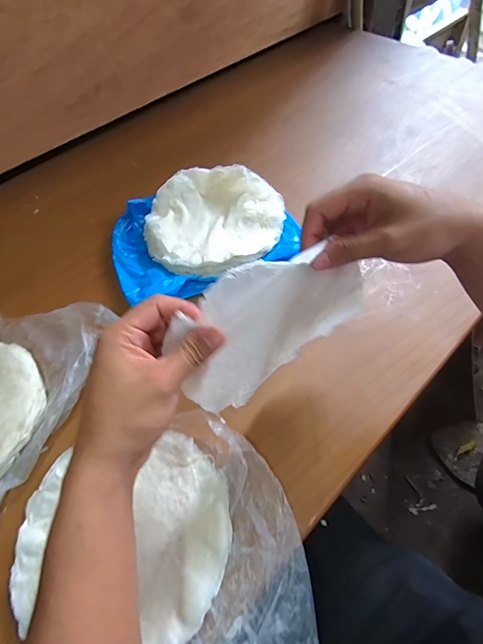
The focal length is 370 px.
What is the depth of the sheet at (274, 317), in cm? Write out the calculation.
Edge pixels: (189, 399), (356, 262)
Actual span ≈ 20.0 cm
Apparent span = √((356 − 189)² + (399 − 262)²) = 216 px
Depth = focal length × actual span / apparent span = 370 × 20.0 / 216 = 34.3 cm
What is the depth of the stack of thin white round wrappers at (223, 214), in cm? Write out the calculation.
Edge pixels: (145, 217), (286, 216)
Actual span ≈ 21.8 cm
Apparent span = √((286 − 145)² + (217 − 216)²) = 141 px
Depth = focal length × actual span / apparent span = 370 × 21.8 / 141 = 57.2 cm
